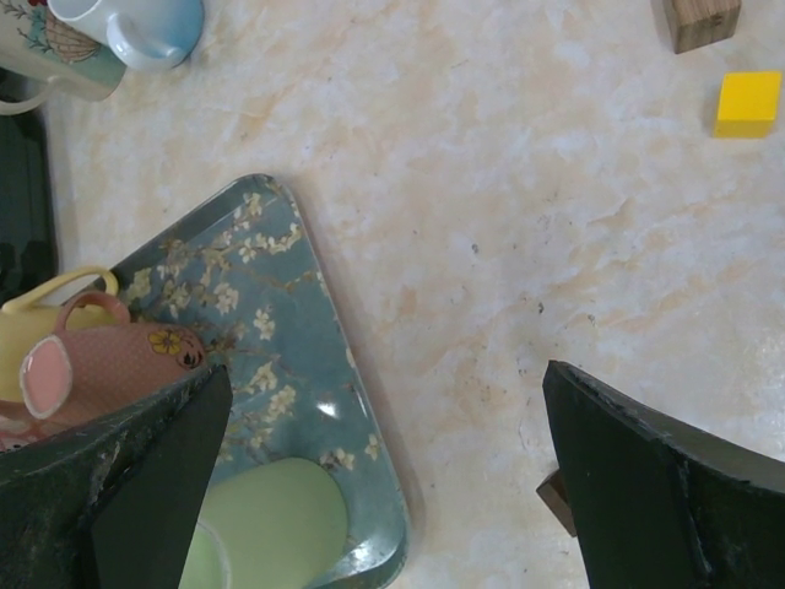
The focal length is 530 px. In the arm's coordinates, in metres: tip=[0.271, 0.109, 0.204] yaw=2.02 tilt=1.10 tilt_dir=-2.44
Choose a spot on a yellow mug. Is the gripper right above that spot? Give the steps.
Yellow mug: pixel (0, 334)
Where the gripper would land: (529, 381)
Offset right in the image: about -0.344 m
Offset up in the image: about 0.030 m
Image right, in the arm's axes = (cos(yaw), sin(yaw)) = (cos(2.02), sin(2.02)) = (-0.434, 0.901)
Image up, in the arm's axes = (-sin(yaw), cos(yaw)) = (-0.901, -0.434)
Move = offset right * image right + offset up * image up = -0.344 * (-0.434, 0.901) + 0.030 * (-0.901, -0.434) = (0.122, -0.323) m
Target = tip + move = (0.271, 0.109) + (0.122, -0.323) = (0.393, -0.214) m
Distance to move = sqrt(0.122^2 + (-0.323)^2) = 0.345 m
Lined up (within 0.02 m)? 0.345 >= 0.02, so no
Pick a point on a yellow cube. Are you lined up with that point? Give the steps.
Yellow cube: pixel (748, 104)
Where the gripper would land: (529, 381)
Offset right in the image: about 0.121 m
Offset up in the image: about 0.137 m
Image right, in the arm's axes = (cos(yaw), sin(yaw)) = (cos(2.02), sin(2.02)) = (-0.434, 0.901)
Image up, in the arm's axes = (-sin(yaw), cos(yaw)) = (-0.901, -0.434)
Move = offset right * image right + offset up * image up = 0.121 * (-0.434, 0.901) + 0.137 * (-0.901, -0.434) = (-0.176, 0.050) m
Target = tip + move = (0.271, 0.109) + (-0.176, 0.050) = (0.095, 0.159) m
Distance to move = sqrt((-0.176)^2 + 0.050^2) = 0.183 m
Lined up (within 0.02 m)? 0.183 >= 0.02, so no
